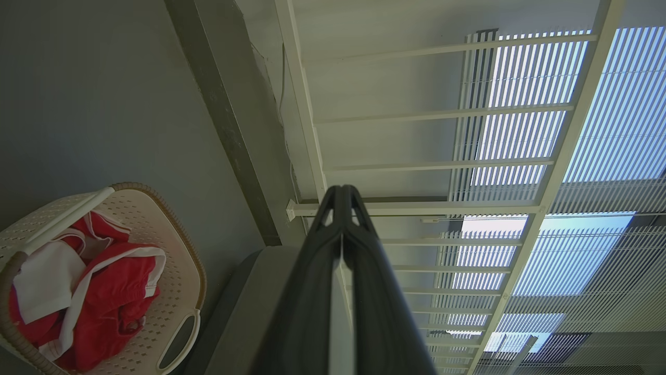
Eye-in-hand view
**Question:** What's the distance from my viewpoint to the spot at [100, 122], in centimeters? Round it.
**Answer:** It's 43 centimeters away.

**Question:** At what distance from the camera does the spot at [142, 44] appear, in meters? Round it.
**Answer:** Around 0.52 meters.

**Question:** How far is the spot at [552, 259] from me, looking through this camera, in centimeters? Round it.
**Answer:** Roughly 126 centimeters from the viewpoint.

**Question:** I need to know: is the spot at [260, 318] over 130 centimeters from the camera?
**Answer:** No

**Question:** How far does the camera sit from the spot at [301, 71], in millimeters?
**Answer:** The camera is 770 millimeters from the spot at [301, 71].

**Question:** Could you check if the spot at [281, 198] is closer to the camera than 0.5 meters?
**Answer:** No

